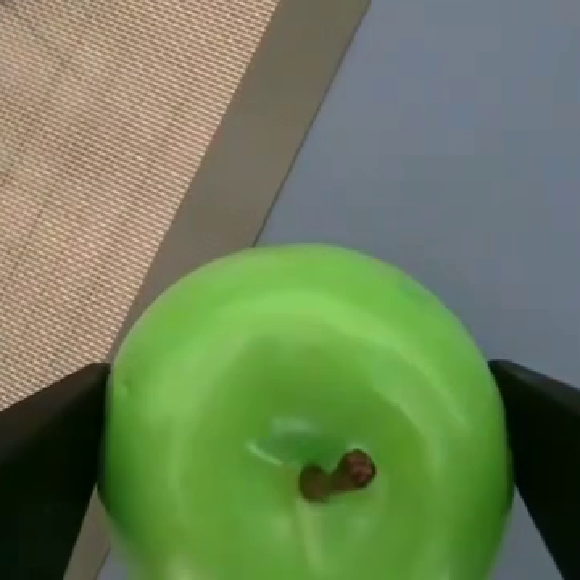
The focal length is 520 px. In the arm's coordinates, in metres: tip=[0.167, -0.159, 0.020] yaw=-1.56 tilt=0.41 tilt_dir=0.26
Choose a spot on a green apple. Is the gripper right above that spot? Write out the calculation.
Green apple: at (308, 410)
Spot straight below the gripper: (296, 379)
Gap right in the image ≈ 0.002 m
Gap up in the image ≈ 0.000 m
Image right, in the arm's axes = (cos(yaw), sin(yaw)) = (cos(-1.56), sin(-1.56)) = (0.011, -1.000)
Image up, in the arm's axes = (-sin(yaw), cos(yaw)) = (1.000, 0.011)
Move = gap right * image right + gap up * image up = 0.002 * (0.011, -1.000) + 0.000 * (1.000, 0.011) = (0.000, -0.002) m
Target = tip + move = (0.167, -0.159) + (0.000, -0.002) = (0.167, -0.161) m
Length of the move = sqrt(0.000^2 + (-0.002)^2) = 0.002 m
Lined up (within 0.02 m)? 0.002 < 0.02, so yes
